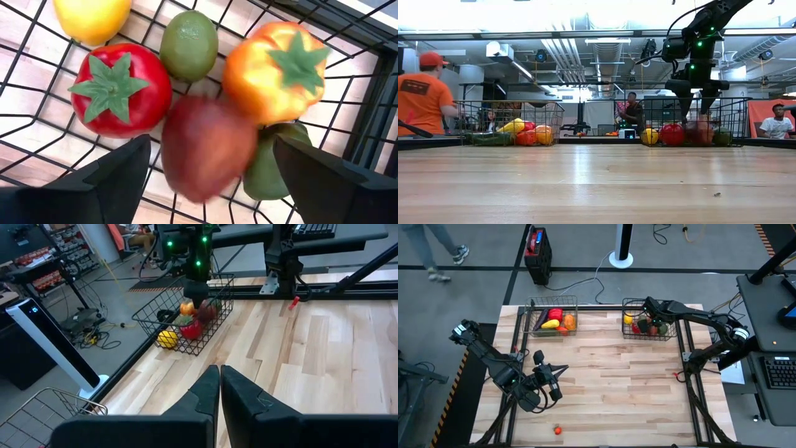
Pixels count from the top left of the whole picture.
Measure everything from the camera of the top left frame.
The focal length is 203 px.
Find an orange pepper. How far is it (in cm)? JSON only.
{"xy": [277, 71], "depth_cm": 14.3}
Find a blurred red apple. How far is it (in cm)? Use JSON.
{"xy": [208, 146], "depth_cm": 13.0}
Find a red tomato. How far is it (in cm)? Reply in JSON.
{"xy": [118, 87], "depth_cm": 12.4}
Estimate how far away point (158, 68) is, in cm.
14.1
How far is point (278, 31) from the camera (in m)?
0.147
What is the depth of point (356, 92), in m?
0.214
